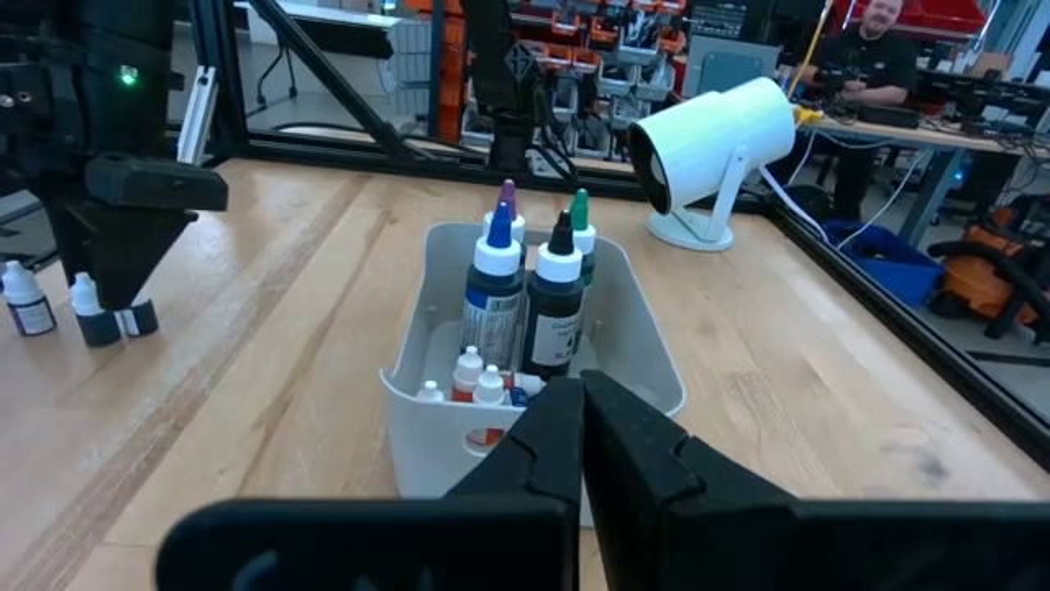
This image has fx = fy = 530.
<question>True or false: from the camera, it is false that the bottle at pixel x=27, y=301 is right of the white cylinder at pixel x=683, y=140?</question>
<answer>True</answer>
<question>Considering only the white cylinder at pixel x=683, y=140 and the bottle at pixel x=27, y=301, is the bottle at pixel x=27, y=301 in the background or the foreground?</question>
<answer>The foreground</answer>
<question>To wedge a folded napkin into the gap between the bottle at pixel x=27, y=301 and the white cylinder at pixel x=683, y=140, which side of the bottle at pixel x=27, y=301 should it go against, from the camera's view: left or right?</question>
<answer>Right</answer>
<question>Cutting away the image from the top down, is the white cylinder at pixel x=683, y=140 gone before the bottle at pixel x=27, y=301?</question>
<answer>Yes</answer>
